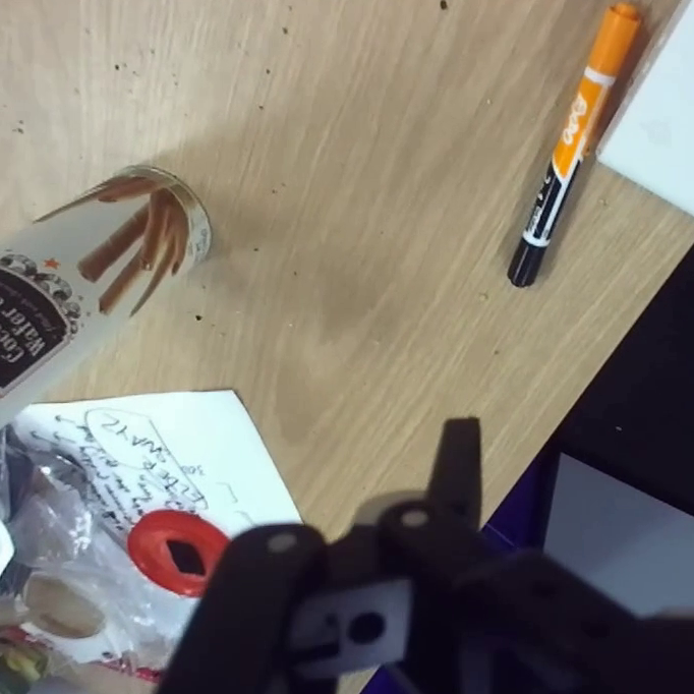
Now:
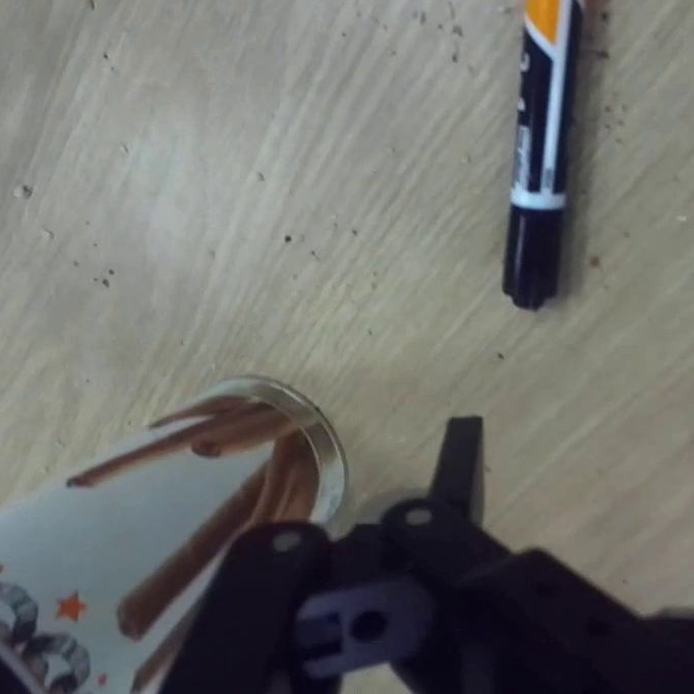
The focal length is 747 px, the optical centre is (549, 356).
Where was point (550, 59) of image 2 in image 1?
out of view
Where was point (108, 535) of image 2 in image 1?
[61, 236]
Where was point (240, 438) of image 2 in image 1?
[127, 193]
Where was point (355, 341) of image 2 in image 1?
[180, 122]
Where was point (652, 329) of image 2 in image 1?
[335, 61]
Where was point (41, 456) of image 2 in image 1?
hidden
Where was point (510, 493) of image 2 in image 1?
[303, 194]
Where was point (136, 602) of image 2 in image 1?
[86, 264]
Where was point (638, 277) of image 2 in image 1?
[315, 30]
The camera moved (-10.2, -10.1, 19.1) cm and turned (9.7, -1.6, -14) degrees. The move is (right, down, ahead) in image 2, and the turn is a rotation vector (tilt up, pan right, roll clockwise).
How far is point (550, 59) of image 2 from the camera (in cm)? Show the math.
In image 1: out of view, so can't triangulate
Depth ≈ 19.5 cm
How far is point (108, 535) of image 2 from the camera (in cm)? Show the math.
In image 1: (61, 236)
Lens distortion: small
With the camera's turn undone = (61, 236) rotated by (-9.7, 1.6, 14) degrees = (128, 256)
Disparity in y = 256 - 535 = -279 px
Pixels from centre = 256 - 356 = -100 px
Depth = (focal length * move down - pixels from centre * move ahead) / disparity = (747 * (-10.1) - (-100) * 19.1) / (-279) = (-7544.7 - (-1910)) / (-279) = -5634.7 / (-279) = 20.2 cm
